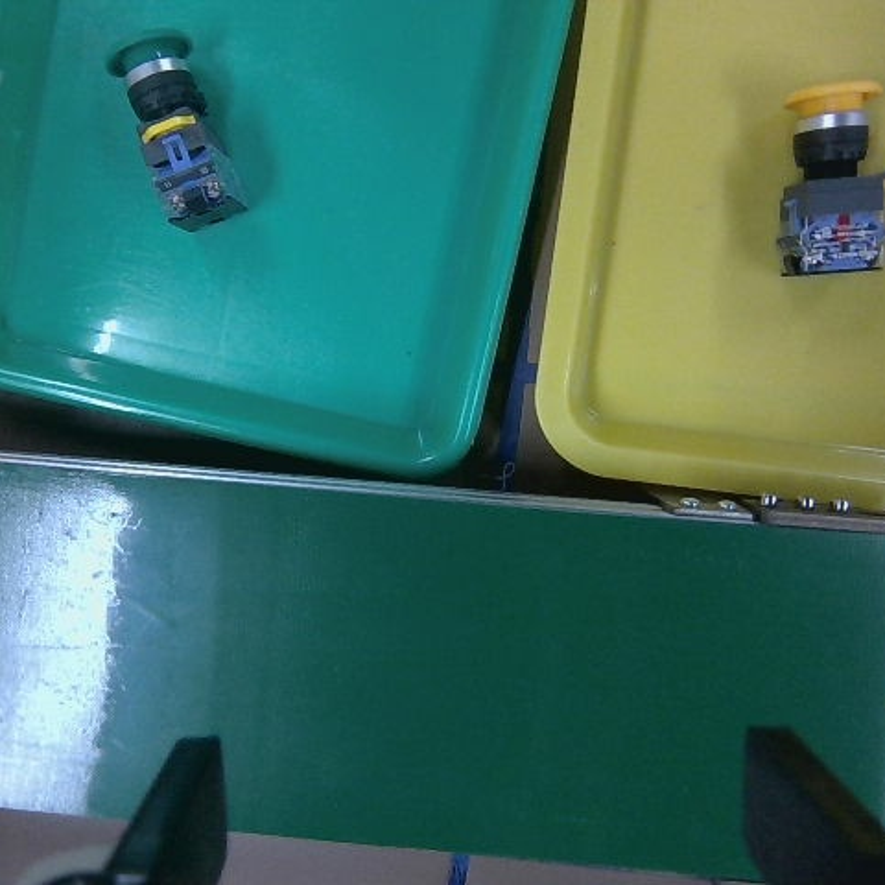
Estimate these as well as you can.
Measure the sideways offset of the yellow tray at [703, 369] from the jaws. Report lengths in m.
right: 0.120
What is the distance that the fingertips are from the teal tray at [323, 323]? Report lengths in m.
0.272
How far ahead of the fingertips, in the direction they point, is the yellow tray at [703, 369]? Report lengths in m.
0.245
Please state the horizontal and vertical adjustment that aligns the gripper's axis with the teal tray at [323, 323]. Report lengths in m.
left: 0.055 and up: 0.086
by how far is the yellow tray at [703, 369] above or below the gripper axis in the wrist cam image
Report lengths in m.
up: 0.065
